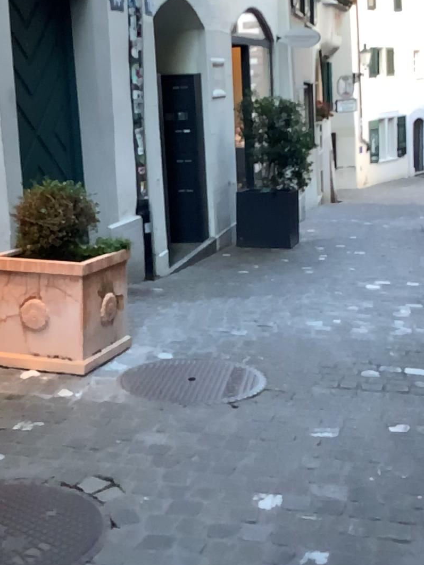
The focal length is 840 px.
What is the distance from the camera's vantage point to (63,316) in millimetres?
4146

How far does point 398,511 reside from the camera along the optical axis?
2.72m

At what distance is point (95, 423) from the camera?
3551mm

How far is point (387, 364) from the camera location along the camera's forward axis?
14.3 feet

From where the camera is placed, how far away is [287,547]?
2.50 meters

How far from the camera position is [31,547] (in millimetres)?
2548

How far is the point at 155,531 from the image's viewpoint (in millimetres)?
2616

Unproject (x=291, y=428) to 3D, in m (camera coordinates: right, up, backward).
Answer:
(0.32, -0.58, -3.46)

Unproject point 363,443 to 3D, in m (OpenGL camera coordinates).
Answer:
(0.58, -0.61, -3.28)

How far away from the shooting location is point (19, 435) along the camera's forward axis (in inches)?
134

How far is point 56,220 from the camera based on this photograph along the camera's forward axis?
4189 millimetres
